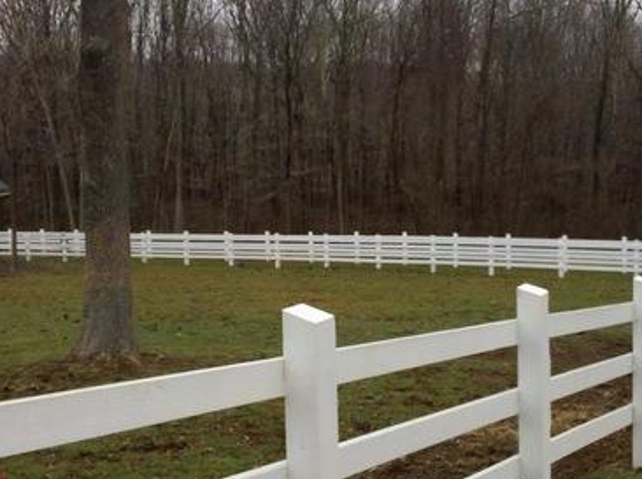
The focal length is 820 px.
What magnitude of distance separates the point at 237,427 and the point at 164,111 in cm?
3855

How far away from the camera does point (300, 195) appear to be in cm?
4304

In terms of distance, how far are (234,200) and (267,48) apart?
8227mm

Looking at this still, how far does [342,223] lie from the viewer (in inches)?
1633

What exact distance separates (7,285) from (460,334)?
21.3 meters

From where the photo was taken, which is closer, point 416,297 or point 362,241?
point 416,297

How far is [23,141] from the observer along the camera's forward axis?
4346 centimetres

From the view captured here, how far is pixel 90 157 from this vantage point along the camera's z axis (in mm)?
8756

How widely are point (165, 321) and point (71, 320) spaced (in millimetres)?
1863

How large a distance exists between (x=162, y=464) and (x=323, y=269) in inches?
801

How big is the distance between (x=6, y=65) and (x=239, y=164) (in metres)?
12.4

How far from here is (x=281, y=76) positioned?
141 feet

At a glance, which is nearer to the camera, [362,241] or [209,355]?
[209,355]

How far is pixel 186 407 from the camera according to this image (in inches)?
105

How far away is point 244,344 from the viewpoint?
38.2 ft

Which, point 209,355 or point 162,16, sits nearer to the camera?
point 209,355

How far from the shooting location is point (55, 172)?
149ft

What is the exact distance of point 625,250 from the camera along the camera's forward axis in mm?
22984

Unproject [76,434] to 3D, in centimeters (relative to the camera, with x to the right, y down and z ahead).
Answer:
(-68, 54, 232)

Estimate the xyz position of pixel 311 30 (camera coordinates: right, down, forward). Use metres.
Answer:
(-0.48, -10.57, 41.59)

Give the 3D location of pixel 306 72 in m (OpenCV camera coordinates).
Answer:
(-0.76, -8.58, 42.30)

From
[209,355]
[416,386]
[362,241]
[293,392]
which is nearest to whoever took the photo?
[293,392]

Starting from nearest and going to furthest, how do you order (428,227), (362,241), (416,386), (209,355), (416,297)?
1. (416,386)
2. (209,355)
3. (416,297)
4. (362,241)
5. (428,227)
